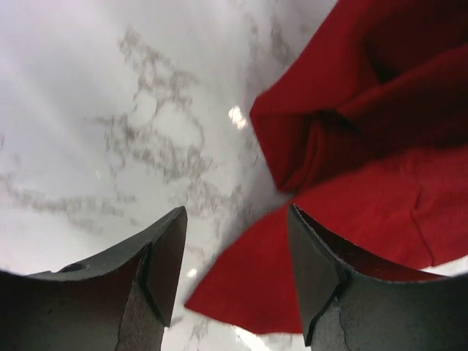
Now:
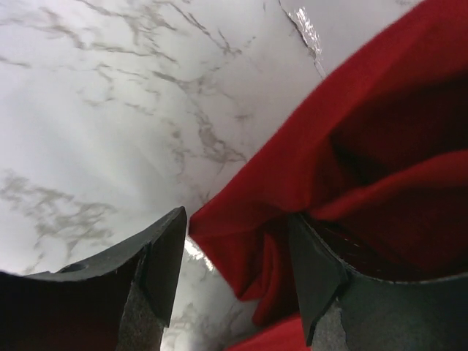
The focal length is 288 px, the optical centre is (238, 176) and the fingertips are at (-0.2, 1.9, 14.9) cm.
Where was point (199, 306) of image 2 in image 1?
[246, 191]
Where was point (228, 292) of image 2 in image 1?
[270, 183]
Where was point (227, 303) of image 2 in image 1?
[268, 194]
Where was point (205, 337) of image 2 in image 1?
[245, 223]
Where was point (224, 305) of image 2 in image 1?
[266, 194]
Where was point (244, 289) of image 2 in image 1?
[285, 179]
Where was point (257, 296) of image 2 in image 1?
[295, 188]
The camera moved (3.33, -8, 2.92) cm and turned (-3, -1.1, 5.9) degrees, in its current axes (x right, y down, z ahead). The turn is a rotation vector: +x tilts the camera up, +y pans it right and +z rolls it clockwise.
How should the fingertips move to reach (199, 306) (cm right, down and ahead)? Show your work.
Same point in image 1: (246, 191)
Lens distortion: small
With the camera's turn undone = (246, 191) rotated by (3, 1.1, -5.9) degrees = (252, 175)
Shift in y = 175 - 306 = -131 px
Pixels from centre = 175 - 176 = -1 px
Depth = (focal length · move down - pixels from centre · move ahead) / shift = (288 · (-8) - (-1) · 2.92) / (-131) = (-2304 - (-2.92)) / (-131) = -2301.08 / (-131) = 17.6 cm
Right of the camera = (x - centre x) · depth / focal length = (199 - 238) · 17.6 / 288 = -2.4 cm
Down from the camera = (y - centre y) · depth / focal length = (306 - 176) · 17.6 / 288 = 7.9 cm
From the fingertips = (right, down, depth) - fingertips = (-2.4, 7.9, 17.6) - (-0.2, 1.9, 14.9) = (-2.2, 6.0, 2.7) cm
If I closed now, would that point be between the fingertips? no
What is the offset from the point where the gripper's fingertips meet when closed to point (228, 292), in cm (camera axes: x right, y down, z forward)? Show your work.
Same point in image 1: (270, 183)
Lens distortion: small
With the camera's turn undone = (270, 183) rotated by (3, 1.1, -5.9) degrees = (275, 164)
Shift in y = 164 - 292 = -128 px
Pixels from centre = 164 - 176 = -12 px
Depth = (focal length · move down - pixels from centre · move ahead) / shift = (288 · (-8) - (-12) · 2.92) / (-128) = (-2304 - (-35.04)) / (-128) = -2268.96 / (-128) = 17.7 cm
Right of the camera = (x - centre x) · depth / focal length = (228 - 238) · 17.7 / 288 = -0.6 cm
Down from the camera = (y - centre y) · depth / focal length = (292 - 176) · 17.7 / 288 = 7.1 cm
From the fingertips = (right, down, depth) - fingertips = (-0.6, 7.1, 17.7) - (-0.2, 1.9, 14.9) = (-0.4, 5.2, 2.8) cm
If I closed now, would that point be between the fingertips? no
